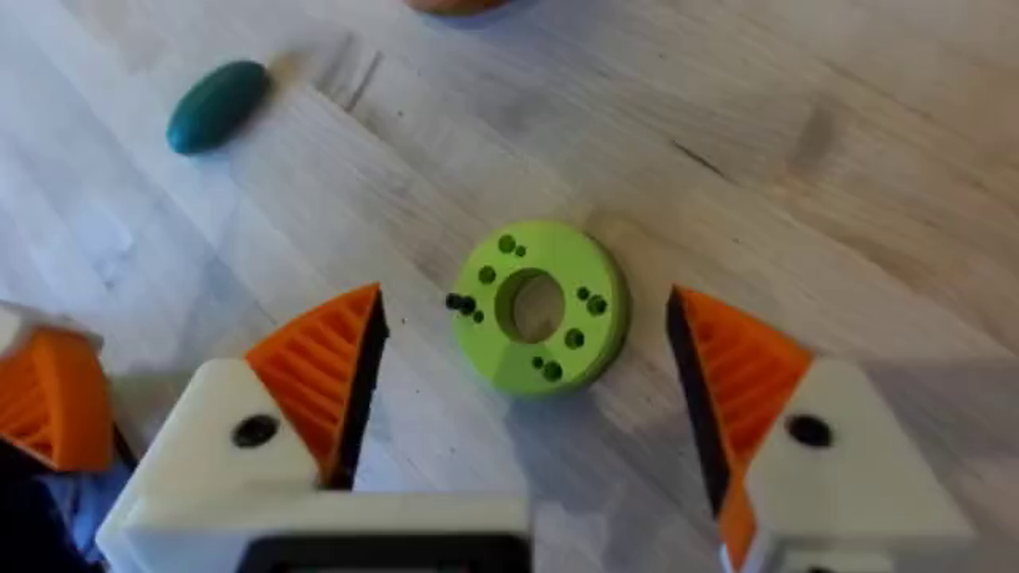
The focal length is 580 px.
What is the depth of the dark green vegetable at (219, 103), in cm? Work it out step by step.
Physical size ≈ 8.8 cm
Endpoints: (173, 149), (259, 64)
Size in pixels = √((259 − 173)² + (149 − 64)²) = 121 px
Distance = focal length × physical size / size in pixels = 580 × 8.8 / 121 = 42.2 cm
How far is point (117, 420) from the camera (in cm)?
42.7
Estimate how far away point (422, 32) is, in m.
0.37
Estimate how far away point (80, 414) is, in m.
0.20
